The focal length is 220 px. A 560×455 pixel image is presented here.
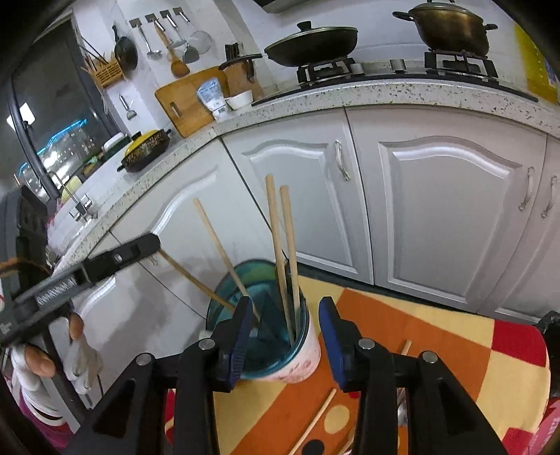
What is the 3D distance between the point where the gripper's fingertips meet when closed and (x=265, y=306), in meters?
0.136

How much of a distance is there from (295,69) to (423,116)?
2.797ft

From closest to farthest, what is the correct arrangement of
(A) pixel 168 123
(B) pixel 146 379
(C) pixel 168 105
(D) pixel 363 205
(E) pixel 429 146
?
(B) pixel 146 379, (E) pixel 429 146, (D) pixel 363 205, (C) pixel 168 105, (A) pixel 168 123

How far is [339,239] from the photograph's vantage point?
28.53 inches

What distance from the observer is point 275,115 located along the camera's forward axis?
44.6cm

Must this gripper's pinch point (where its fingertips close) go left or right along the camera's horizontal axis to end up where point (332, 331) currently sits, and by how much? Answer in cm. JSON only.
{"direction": "right", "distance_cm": 2.3}

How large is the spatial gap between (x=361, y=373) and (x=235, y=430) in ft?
0.937

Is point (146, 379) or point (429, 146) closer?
point (146, 379)

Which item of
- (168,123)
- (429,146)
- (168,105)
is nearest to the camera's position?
(429,146)

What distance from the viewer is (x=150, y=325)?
0.596 m

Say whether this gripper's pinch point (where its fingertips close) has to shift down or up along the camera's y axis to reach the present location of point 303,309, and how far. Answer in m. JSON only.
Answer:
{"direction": "down", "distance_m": 0.022}

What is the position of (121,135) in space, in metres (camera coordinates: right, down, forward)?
(-0.835, -0.589, 0.771)

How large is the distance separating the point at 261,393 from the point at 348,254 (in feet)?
1.949

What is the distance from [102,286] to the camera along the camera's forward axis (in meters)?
0.455

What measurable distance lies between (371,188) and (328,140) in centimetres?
15.8

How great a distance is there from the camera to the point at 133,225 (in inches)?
19.89

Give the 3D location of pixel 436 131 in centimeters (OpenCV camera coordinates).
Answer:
(28.7, -21.8, 27.9)

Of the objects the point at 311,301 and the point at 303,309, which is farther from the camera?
the point at 311,301

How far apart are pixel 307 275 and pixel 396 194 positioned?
2.032ft

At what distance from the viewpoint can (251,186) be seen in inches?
30.84

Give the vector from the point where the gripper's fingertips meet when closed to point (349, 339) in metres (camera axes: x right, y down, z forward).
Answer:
(0.029, 0.004, -0.043)

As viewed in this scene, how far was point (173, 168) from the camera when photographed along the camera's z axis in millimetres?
559

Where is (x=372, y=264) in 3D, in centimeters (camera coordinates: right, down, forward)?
(31.8, 5.6, 71.3)

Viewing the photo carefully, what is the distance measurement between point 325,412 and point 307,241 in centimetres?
68.5

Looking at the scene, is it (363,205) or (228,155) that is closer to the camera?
(363,205)

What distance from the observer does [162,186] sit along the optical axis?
1.791 ft

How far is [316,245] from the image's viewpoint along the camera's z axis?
2.755 ft
